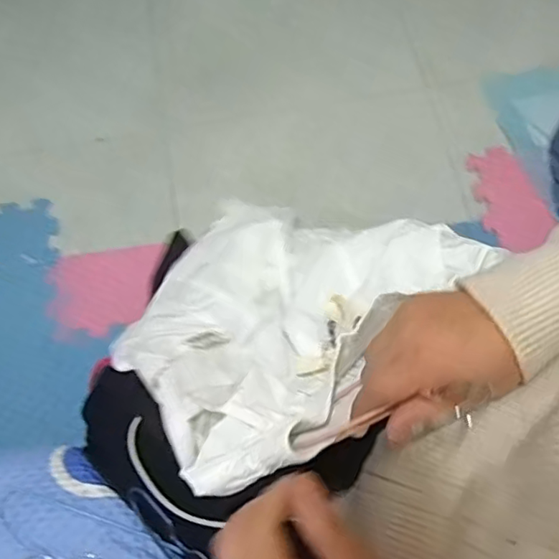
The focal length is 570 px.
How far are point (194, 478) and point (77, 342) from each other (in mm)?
744

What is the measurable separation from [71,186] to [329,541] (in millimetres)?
1024

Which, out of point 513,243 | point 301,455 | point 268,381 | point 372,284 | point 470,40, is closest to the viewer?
point 301,455

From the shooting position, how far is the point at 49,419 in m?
1.00

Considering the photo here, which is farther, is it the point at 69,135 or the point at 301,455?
the point at 69,135

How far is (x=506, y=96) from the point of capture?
4.218 feet

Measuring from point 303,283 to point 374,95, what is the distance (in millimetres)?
896

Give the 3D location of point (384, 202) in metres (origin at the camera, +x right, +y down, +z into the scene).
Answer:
(0.231, -0.171, 1.274)

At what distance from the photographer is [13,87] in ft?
4.16

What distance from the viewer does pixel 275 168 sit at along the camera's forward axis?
1260mm

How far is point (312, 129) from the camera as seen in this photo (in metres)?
1.30

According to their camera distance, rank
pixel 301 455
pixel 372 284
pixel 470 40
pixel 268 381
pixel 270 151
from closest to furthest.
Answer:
pixel 301 455 < pixel 268 381 < pixel 372 284 < pixel 270 151 < pixel 470 40

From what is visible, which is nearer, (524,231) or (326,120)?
(524,231)

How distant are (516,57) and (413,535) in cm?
147.5

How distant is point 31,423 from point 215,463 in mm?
739

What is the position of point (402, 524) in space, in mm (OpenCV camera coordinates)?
(78, 157, 369)

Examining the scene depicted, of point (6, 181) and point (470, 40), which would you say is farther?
point (470, 40)

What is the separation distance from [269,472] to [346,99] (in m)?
1.13

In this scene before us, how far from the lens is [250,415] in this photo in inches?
16.14

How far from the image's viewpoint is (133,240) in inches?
44.70

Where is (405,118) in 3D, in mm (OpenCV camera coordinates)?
(290, -371, 1322)

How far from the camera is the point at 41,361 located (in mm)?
1038

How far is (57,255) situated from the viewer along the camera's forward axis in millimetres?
1111
